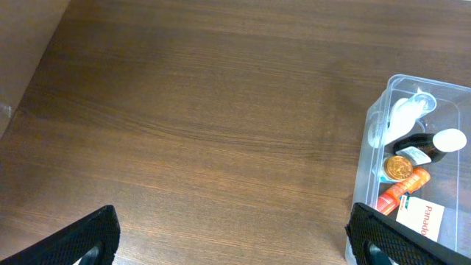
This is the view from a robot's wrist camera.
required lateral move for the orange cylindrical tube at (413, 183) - Right
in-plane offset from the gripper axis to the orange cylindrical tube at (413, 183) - 29.1 cm right; 17.4 cm down
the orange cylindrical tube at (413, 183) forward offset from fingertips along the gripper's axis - 24.3 cm
